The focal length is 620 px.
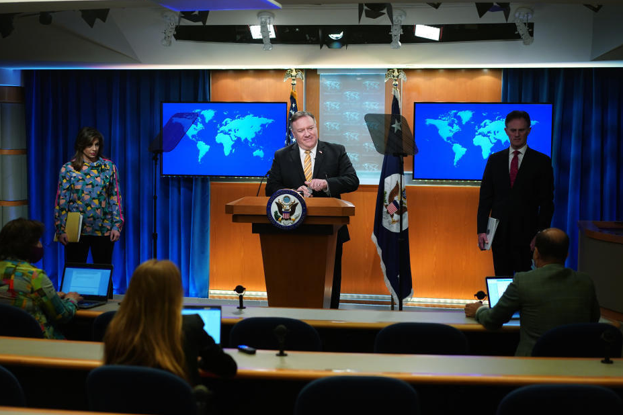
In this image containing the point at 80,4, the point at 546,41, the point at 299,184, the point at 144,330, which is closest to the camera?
the point at 144,330

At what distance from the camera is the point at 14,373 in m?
2.73

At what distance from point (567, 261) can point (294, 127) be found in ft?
11.3

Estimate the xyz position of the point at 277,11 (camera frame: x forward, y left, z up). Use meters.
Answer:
(5.92, 0.32, 1.86)

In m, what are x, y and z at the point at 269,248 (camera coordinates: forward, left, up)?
(4.19, 0.28, -0.27)

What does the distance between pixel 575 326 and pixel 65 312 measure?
249 cm

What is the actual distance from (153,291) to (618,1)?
10.3 ft

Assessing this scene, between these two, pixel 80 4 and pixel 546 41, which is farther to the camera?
pixel 546 41

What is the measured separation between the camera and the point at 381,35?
6.16m

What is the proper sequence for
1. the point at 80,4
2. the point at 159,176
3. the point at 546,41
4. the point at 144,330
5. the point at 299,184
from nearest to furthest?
the point at 144,330 → the point at 80,4 → the point at 299,184 → the point at 546,41 → the point at 159,176

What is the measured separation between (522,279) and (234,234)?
427 centimetres

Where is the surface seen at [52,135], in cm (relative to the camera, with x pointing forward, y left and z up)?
(710, 296, 82)

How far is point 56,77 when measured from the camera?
7066 mm

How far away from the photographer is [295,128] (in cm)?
487

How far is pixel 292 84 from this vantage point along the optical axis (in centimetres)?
649

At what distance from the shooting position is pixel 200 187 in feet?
22.3

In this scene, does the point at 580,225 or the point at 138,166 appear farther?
the point at 138,166

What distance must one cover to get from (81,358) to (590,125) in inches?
215

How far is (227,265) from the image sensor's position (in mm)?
6897

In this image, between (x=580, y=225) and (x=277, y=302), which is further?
(x=580, y=225)

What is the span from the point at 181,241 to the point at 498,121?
359 centimetres

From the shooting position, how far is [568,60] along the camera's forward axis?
596 centimetres

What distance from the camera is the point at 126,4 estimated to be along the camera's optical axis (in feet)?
12.8
